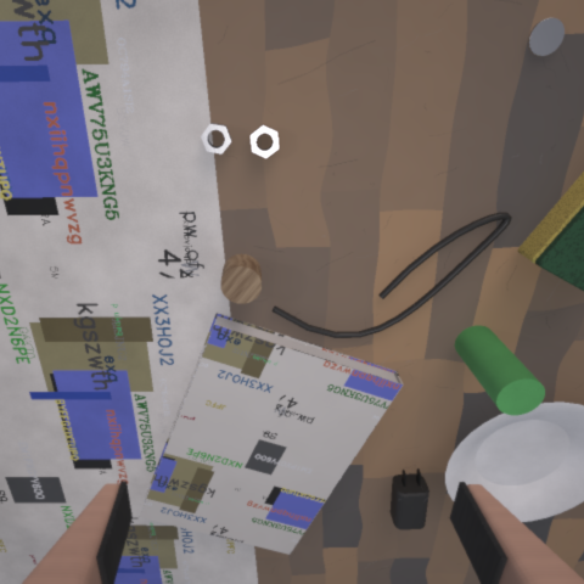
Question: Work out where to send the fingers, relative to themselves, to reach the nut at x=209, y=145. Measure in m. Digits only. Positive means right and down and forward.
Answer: -0.034, -0.060, 0.203

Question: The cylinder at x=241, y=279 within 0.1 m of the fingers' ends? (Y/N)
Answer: N

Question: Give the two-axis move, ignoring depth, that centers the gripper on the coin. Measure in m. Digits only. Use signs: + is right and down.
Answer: 0.154, -0.117

